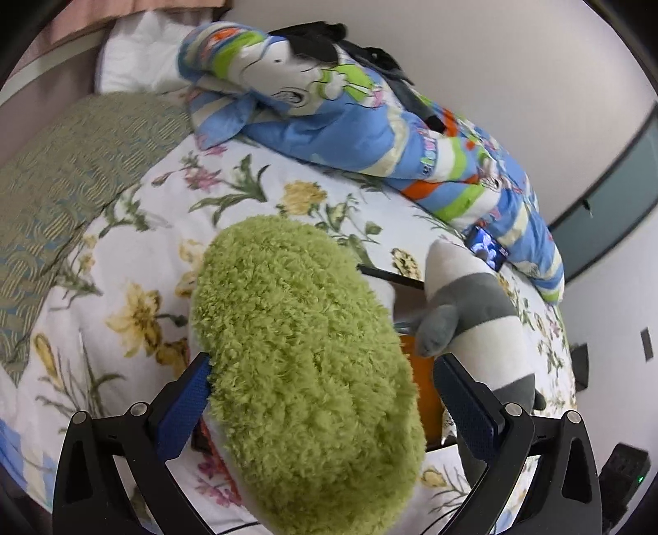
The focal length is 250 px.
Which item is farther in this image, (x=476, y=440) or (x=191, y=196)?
(x=191, y=196)

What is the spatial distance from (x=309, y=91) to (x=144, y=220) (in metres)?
0.37

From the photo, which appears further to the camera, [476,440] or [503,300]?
[503,300]

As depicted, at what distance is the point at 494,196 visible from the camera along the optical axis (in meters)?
0.56

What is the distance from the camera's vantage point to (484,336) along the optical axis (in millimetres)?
187

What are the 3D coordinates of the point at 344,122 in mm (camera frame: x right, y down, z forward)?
(35, -312, 434)

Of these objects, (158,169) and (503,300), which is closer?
(503,300)

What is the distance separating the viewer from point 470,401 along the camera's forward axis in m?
0.07

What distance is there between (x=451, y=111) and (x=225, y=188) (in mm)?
1062

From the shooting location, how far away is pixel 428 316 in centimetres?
21.4

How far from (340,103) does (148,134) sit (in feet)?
1.33

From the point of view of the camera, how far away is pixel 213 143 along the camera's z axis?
0.46 meters

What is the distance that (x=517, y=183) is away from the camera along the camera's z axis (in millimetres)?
844

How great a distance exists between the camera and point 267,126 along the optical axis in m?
0.49

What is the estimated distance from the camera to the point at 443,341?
20.1 cm

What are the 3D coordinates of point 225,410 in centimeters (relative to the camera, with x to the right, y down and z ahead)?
(-3.9, 5.0, 8.3)

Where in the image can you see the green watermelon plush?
[304, 358]

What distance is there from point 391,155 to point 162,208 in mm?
459
